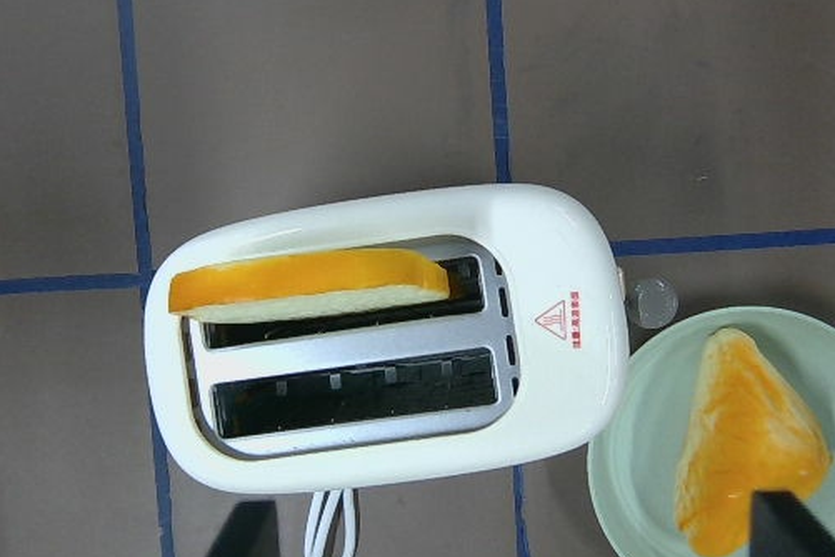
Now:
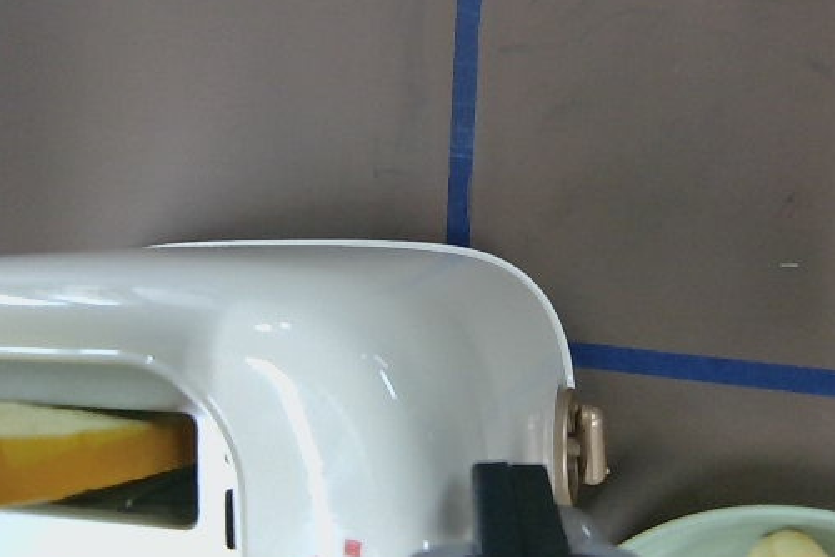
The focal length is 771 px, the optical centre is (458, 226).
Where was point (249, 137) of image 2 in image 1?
[354, 142]
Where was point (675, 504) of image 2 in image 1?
[657, 329]
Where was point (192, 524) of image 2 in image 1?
[481, 309]
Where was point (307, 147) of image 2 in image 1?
[397, 144]
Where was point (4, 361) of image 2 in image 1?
[368, 246]
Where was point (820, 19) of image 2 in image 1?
[701, 37]
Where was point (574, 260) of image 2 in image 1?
[579, 193]
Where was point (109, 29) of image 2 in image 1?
[238, 78]
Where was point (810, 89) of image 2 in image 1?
[701, 77]
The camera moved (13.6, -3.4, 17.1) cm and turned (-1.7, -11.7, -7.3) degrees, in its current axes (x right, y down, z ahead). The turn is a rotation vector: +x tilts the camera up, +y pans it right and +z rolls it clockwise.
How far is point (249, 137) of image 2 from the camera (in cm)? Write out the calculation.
In image 1: (354, 142)
Lens distortion: small
Corrected for the turn = (354, 142) rotated by (1.7, 11.7, 7.3) degrees = (525, 117)
Parallax in x = 525 - 249 = 276 px
Pixels from centre = 525 - 458 = 67 px
Depth = (focal length * move right - pixels from centre * move ahead) / parallax = (771 * 13.6 - 67 * 17.1) / 276 = (10485.6 - 1145.7) / 276 = 9339.9 / 276 = 33.8 cm
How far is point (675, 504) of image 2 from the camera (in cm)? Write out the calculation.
In image 1: (657, 329)
Lens distortion: small
Corrected for the turn = (657, 329) rotated by (1.7, 11.7, 7.3) degrees = (820, 349)
Parallax in y = 349 - 504 = -155 px
Pixels from centre = 349 - 226 = 123 px
Depth = (focal length * move down - pixels from centre * move ahead) / parallax = (771 * (-3.4) - 123 * 17.1) / (-155) = (-2621.4 - 2103.3) / (-155) = -4724.7 / (-155) = 30.5 cm
